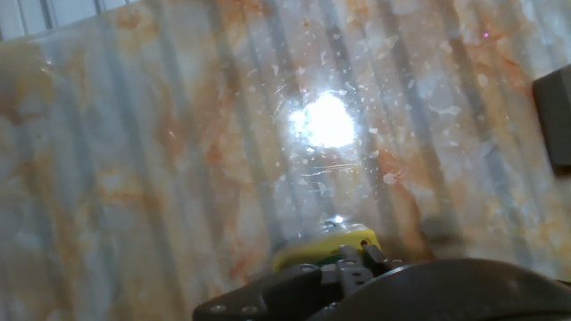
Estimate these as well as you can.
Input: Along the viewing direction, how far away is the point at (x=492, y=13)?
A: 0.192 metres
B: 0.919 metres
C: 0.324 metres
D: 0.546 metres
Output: C
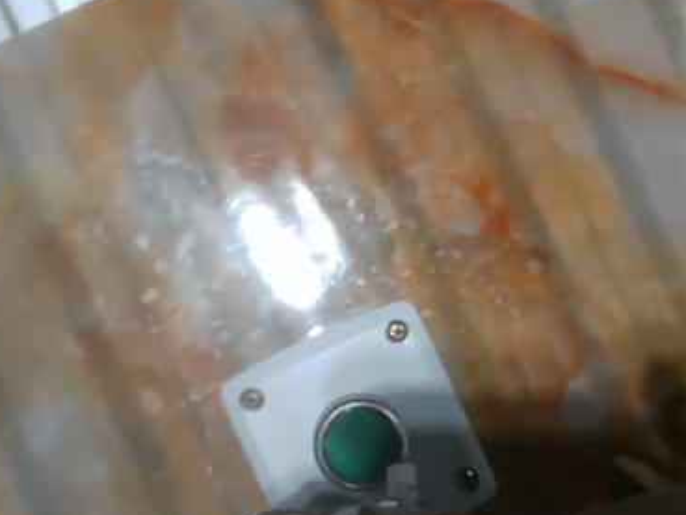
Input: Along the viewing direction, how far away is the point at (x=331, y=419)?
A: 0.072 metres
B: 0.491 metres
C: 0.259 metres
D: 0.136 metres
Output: C
